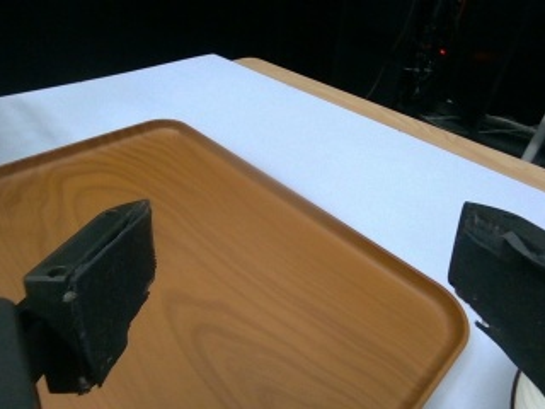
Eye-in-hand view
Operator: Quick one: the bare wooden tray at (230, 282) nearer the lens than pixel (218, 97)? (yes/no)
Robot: Yes
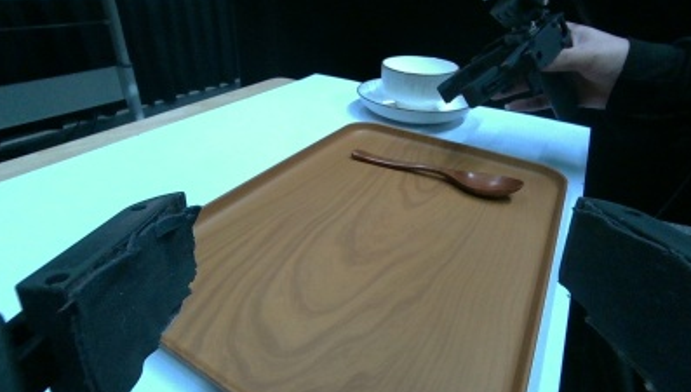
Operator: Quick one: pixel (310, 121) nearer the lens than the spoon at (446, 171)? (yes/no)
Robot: No
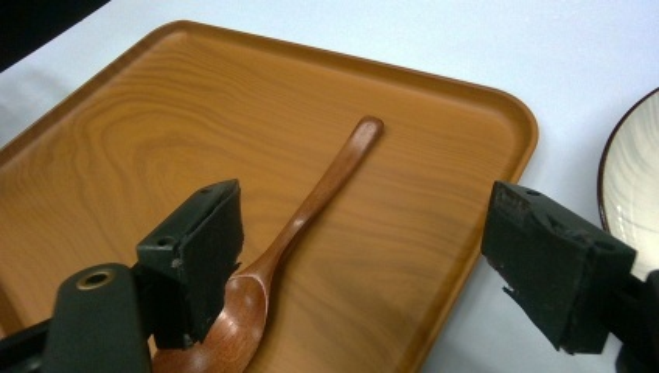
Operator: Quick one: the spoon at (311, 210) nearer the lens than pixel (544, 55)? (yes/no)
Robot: Yes
